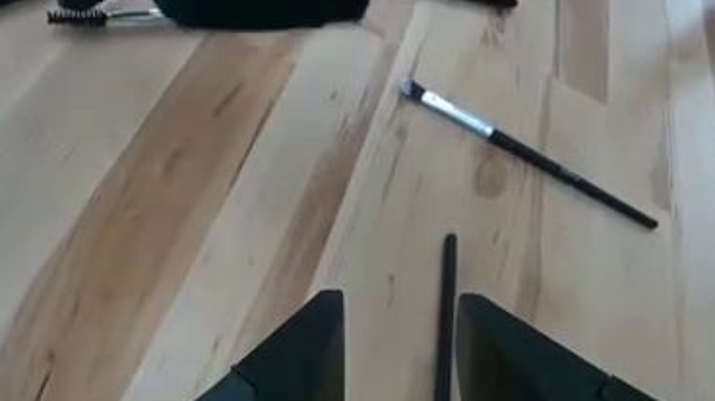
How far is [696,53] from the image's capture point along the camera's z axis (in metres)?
0.463

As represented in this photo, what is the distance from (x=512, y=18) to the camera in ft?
1.308

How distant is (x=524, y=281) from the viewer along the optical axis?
283 mm

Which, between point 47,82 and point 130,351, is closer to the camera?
point 130,351

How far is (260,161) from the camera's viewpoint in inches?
10.49

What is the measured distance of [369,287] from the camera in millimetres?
252

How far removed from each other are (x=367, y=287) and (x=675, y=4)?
15.54 inches

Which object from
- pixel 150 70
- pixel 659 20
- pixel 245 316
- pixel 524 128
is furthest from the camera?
pixel 659 20

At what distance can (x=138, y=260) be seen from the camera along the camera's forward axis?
0.223m

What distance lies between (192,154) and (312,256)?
0.065 m

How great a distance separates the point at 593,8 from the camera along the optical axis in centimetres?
44.4

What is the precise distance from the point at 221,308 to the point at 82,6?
128mm

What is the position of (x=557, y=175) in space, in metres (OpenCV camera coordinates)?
(0.104, -0.013, 0.328)

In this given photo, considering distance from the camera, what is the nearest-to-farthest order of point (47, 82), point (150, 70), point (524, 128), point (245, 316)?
point (245, 316), point (47, 82), point (150, 70), point (524, 128)

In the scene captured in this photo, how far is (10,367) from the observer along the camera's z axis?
7.46 inches

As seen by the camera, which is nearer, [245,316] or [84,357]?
[84,357]

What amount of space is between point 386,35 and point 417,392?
195mm

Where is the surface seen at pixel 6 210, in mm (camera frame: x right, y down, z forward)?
(-121, 3, 216)

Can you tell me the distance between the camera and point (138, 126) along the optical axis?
0.254 metres

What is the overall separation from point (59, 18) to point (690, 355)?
0.324m

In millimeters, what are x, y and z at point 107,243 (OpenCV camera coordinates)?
(-89, 15, 222)

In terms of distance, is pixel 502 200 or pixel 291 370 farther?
pixel 502 200

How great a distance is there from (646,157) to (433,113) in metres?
0.140
